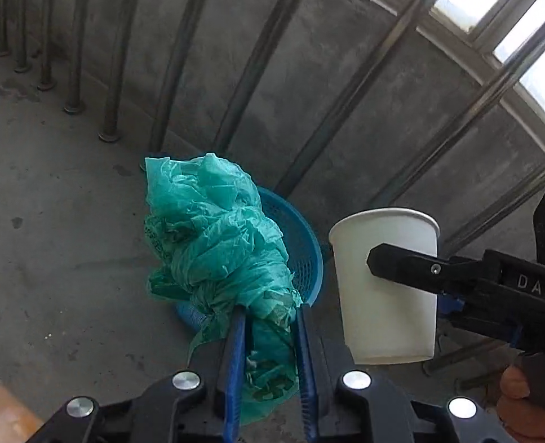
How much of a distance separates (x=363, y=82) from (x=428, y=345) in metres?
0.523

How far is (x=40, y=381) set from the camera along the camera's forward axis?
474 millimetres

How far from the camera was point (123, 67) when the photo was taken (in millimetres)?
761

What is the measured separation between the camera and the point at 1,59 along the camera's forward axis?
2.618 feet

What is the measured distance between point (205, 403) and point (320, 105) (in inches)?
26.19

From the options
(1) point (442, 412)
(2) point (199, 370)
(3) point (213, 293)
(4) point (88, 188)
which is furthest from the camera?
(4) point (88, 188)

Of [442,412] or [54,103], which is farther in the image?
[54,103]

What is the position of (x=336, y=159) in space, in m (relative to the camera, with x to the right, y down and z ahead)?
(0.138, -0.134, 0.732)

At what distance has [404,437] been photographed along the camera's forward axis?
0.055 m

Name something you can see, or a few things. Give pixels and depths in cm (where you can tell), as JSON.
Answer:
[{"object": "blue mesh plastic basket", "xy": [305, 262]}, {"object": "crumpled green plastic bag", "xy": [220, 239], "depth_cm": 12.4}]

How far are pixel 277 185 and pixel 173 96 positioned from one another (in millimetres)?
337

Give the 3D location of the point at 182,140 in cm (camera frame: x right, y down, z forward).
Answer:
(-24.2, -22.0, 89.3)

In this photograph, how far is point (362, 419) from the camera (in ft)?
0.216

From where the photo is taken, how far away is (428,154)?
591 mm

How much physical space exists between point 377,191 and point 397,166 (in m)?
0.079

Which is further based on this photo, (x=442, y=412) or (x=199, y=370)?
(x=199, y=370)

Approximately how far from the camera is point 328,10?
0.532 m

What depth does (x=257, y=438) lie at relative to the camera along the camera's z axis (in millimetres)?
579
